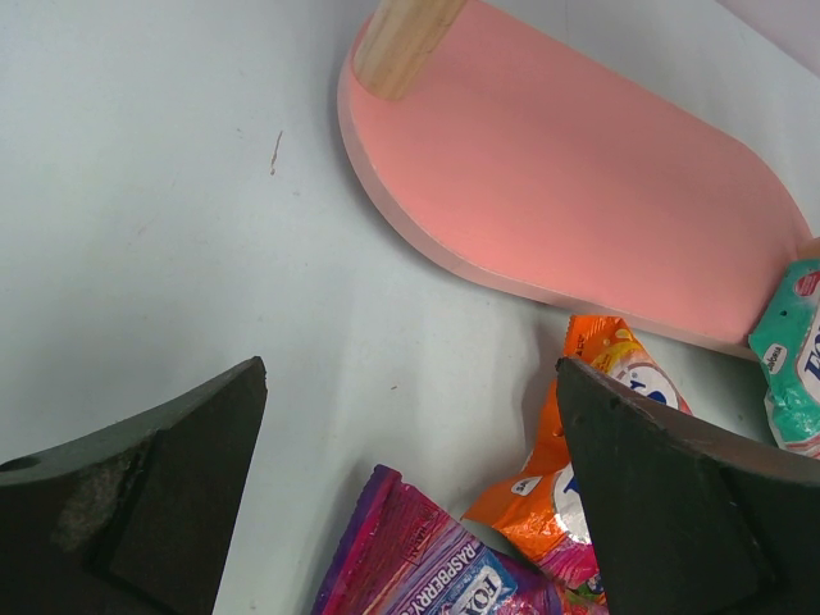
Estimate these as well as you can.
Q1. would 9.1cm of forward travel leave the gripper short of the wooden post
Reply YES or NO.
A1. YES.

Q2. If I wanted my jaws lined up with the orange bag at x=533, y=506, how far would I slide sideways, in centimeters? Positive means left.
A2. -5.1

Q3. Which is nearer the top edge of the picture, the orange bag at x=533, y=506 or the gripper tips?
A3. The gripper tips.

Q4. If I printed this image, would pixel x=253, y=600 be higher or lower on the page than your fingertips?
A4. Lower.

